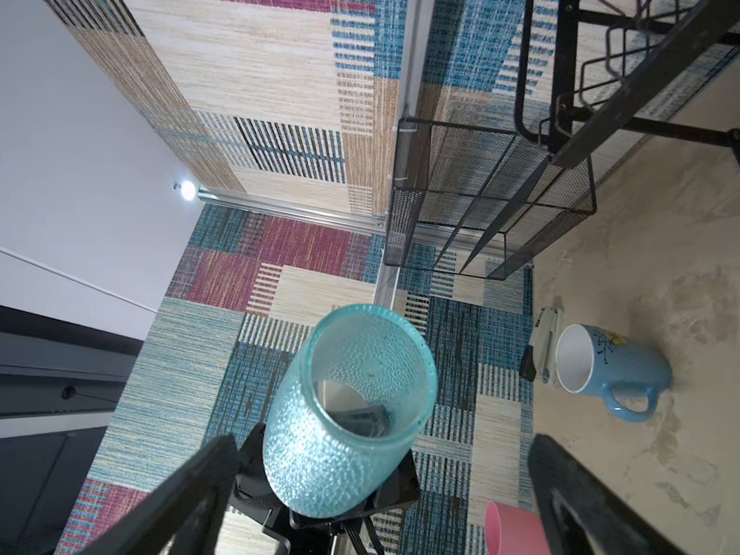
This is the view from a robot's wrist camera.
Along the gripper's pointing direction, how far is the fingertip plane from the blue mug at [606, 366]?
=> 23 cm
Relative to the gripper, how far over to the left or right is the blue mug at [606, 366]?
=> 27 cm to the right
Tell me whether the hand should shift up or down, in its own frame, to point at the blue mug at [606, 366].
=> down
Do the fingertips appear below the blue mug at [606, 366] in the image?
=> yes
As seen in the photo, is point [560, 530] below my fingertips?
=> yes
